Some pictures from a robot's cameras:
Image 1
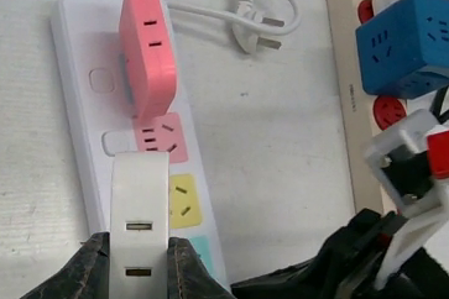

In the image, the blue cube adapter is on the right.
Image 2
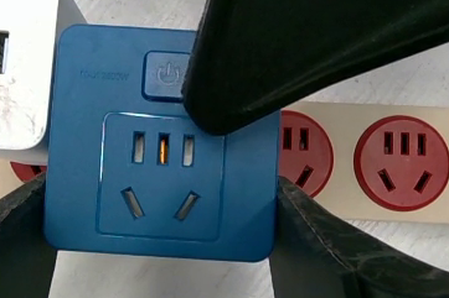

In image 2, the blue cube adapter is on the left.
